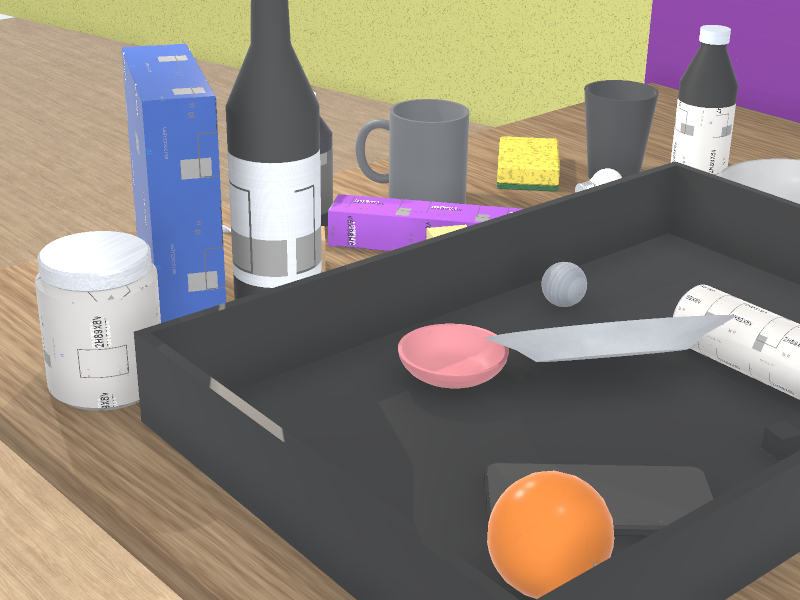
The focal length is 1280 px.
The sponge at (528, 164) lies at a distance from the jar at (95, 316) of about 612 mm.
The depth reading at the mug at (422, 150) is 1287 mm.
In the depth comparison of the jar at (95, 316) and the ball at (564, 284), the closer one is the jar.
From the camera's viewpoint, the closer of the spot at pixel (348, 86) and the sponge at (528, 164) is the sponge at (528, 164).
